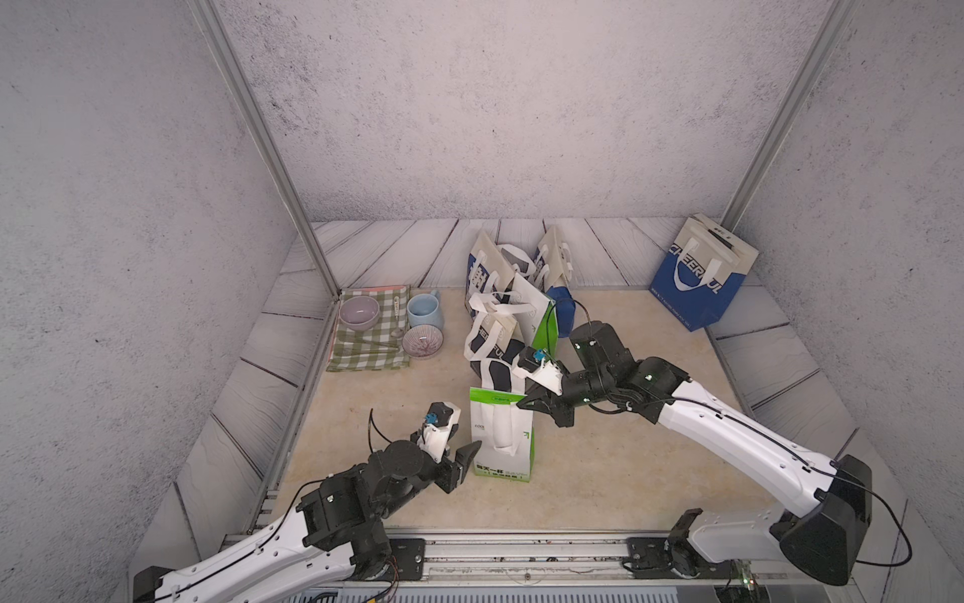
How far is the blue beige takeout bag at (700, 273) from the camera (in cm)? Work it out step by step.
Physical span ~ 29.0 cm
Edges: (674, 319), (726, 227)
Apparent span = sqrt((726 - 674)**2 + (319 - 227)**2) = 106 px
Focal length ~ 380 px
Depth = focal length * physical span / apparent span = 380 * 29.0 / 106 = 104.0 cm
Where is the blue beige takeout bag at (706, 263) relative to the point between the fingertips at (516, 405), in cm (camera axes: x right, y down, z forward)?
51.5, -30.5, 29.5
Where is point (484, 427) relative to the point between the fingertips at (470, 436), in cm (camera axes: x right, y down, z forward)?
2.7, -1.7, 0.0
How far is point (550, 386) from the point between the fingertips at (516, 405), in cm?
10.6
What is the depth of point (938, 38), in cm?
57.1
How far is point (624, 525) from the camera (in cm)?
79.2
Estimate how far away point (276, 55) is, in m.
0.779
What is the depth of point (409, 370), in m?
1.042
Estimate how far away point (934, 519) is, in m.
0.588
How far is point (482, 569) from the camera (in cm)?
73.8
